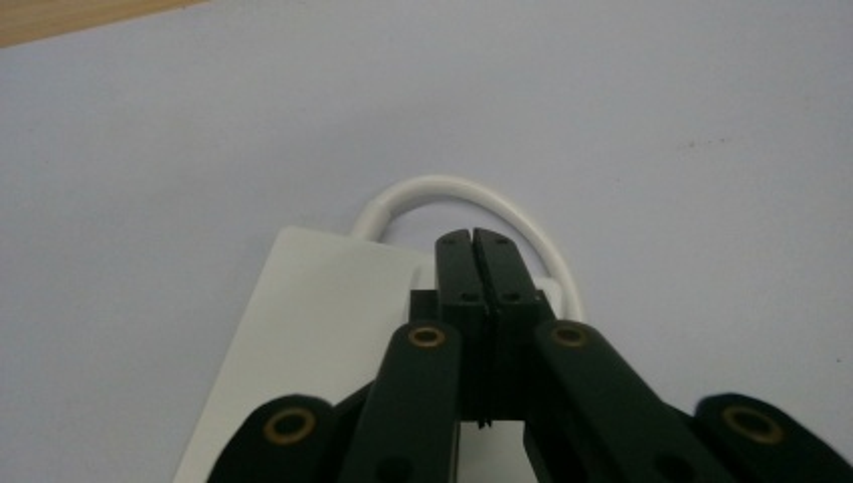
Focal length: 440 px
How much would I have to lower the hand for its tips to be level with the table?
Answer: 3.5 centimeters
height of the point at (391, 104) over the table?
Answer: 0.0 centimeters
